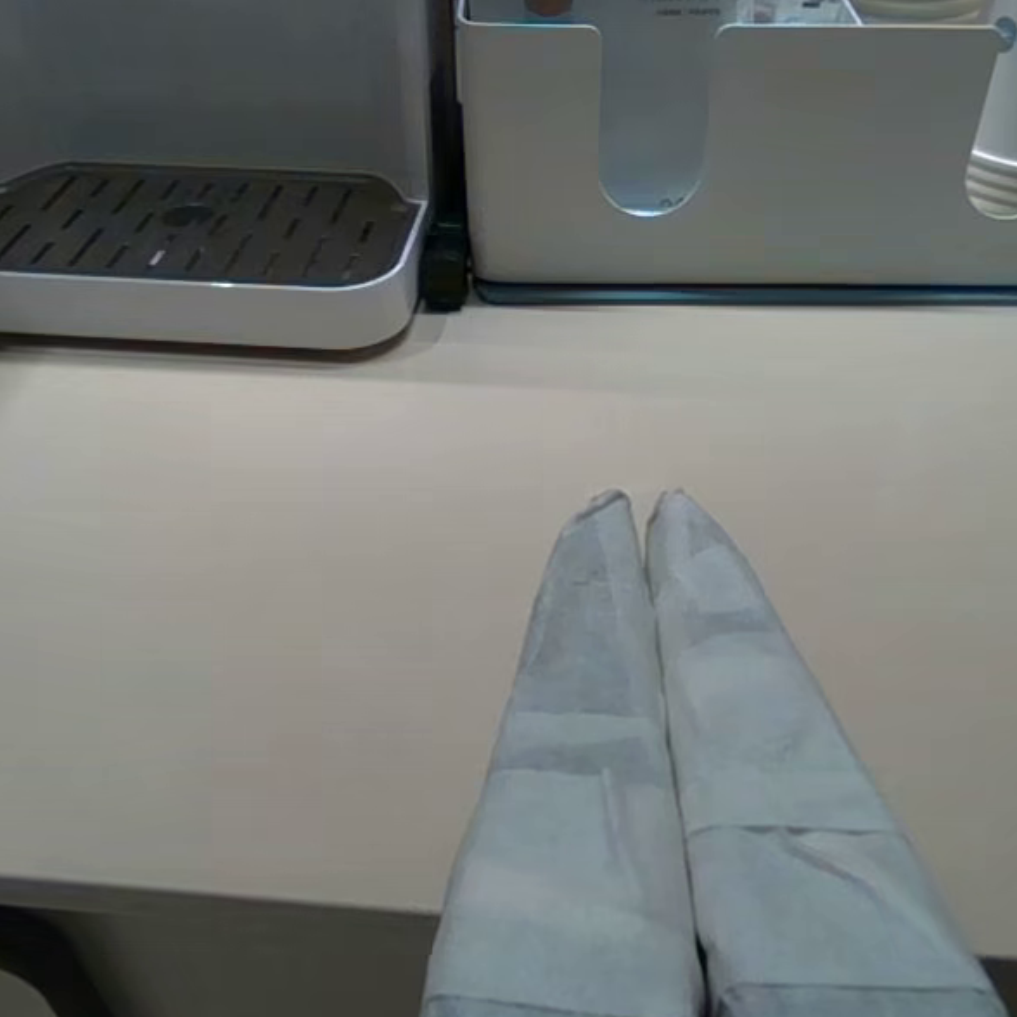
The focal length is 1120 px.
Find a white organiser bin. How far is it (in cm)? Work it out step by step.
Location: (831, 203)
Endpoints: (852, 26), (869, 283)
Span in pixels = sqrt((869 - 852)^2 + (283 - 26)^2) = 258 px
Actual span ≈ 10.0 cm
Distance from the camera = focal length * actual span / span in pixels = 1120 * 10.0 / 258 = 43.4 cm
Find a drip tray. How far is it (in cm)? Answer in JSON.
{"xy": [70, 249], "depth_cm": 42.6}
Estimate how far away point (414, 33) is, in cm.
41.8
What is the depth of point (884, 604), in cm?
33.4
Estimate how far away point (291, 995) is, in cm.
30.3
